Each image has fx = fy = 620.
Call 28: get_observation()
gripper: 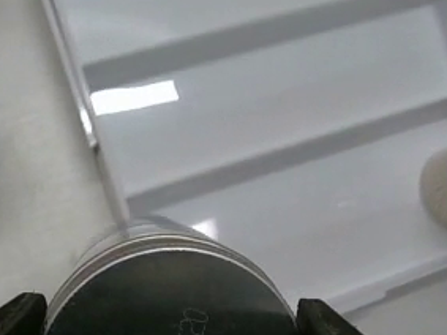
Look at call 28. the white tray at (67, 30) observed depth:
357 mm.
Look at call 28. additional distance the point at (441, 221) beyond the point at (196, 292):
304 mm.
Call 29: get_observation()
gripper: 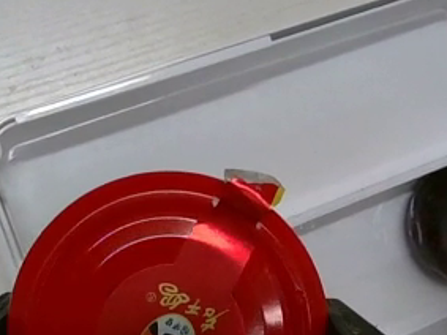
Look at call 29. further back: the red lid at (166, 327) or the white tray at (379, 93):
The white tray.
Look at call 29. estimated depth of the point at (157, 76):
264 mm.
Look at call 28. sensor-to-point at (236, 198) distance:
402 mm.
